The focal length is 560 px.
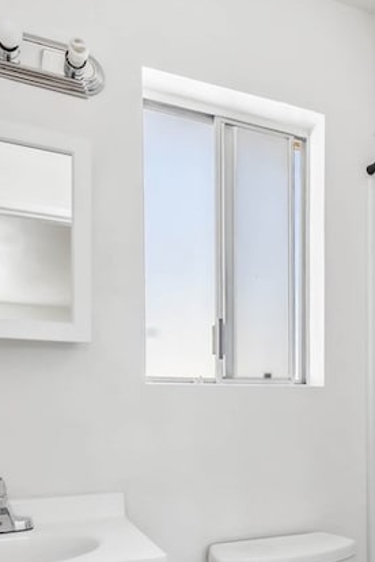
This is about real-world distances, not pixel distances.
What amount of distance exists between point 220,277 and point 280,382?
15.6 inches

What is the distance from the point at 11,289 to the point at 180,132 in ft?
2.61

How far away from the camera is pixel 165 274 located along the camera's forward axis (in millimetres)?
1818

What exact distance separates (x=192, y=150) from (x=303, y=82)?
413 mm

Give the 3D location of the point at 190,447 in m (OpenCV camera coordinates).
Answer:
(0.01, 0.48, 1.57)

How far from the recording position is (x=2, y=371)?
1.46 metres

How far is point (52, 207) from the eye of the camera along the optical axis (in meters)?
1.54

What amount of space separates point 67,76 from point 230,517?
4.11 ft

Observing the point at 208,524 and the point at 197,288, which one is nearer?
the point at 208,524

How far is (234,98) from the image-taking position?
189 centimetres

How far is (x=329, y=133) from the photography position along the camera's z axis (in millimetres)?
1942

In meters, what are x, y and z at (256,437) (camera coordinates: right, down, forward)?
(0.21, 0.48, 1.64)

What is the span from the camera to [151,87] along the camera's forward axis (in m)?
1.87

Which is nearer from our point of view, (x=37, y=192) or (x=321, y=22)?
(x=37, y=192)

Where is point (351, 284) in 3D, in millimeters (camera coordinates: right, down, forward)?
(546, 17, 1860)

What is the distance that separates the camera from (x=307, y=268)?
1.94 metres

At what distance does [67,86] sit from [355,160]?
910mm

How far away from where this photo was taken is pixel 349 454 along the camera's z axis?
5.70 ft

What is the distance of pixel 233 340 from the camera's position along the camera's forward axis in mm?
1840

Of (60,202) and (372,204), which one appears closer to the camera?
(60,202)

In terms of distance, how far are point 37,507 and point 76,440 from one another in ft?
0.63
